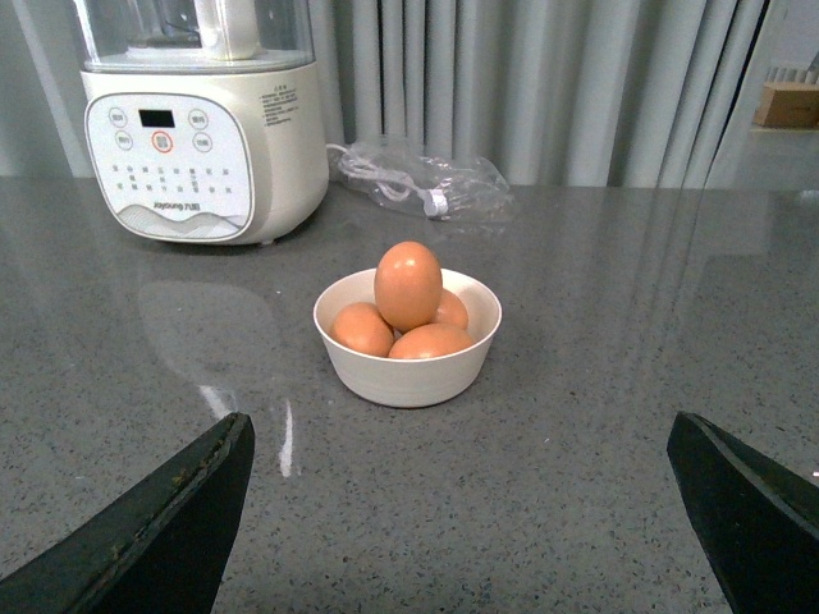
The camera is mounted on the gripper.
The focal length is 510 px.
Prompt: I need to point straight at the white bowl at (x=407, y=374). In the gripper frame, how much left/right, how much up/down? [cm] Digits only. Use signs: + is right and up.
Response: (-1.0, -10.6)

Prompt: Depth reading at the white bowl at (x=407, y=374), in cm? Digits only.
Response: 29.0

